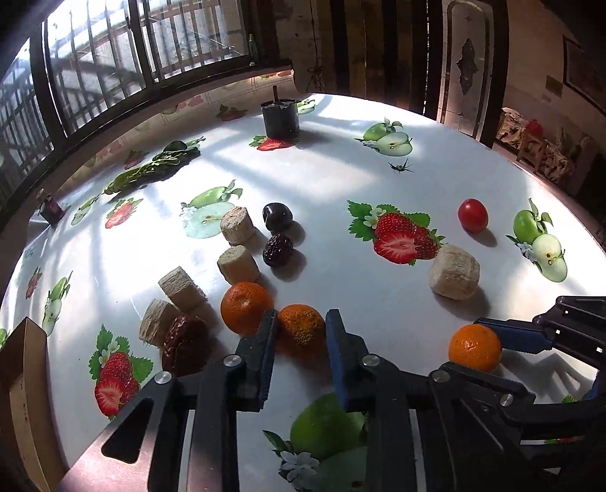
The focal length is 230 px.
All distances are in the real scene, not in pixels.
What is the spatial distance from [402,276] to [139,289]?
221mm

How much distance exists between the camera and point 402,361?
120 mm

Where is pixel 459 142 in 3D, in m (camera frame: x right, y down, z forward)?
(0.206, -0.147, 0.227)

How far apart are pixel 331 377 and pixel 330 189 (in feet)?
0.590

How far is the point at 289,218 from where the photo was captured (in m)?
0.193

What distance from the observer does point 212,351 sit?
135 millimetres

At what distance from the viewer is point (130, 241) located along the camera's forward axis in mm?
218

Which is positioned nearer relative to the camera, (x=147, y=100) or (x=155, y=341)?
(x=155, y=341)

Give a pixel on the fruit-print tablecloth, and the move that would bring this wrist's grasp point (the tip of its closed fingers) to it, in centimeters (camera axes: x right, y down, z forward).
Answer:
(378, 197), offset (7.7, -9.2, 8.8)

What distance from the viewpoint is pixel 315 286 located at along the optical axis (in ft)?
0.530

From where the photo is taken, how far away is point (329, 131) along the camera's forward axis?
347mm

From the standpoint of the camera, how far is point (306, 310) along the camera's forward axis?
0.123 m

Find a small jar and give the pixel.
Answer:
[51, 207]

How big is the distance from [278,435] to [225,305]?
8.3cm

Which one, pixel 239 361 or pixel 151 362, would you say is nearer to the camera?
pixel 239 361

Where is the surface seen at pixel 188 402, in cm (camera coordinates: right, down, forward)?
(-4.0, 5.2, 6.3)

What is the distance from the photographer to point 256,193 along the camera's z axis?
243mm

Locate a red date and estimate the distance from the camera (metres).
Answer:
[186,340], 0.119 metres

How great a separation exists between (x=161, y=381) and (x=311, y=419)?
0.274 ft

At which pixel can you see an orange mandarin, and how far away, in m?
(300, 329), 0.115 m

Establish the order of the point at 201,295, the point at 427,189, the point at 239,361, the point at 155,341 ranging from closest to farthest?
the point at 239,361
the point at 155,341
the point at 201,295
the point at 427,189

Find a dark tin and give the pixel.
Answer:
(281, 118)
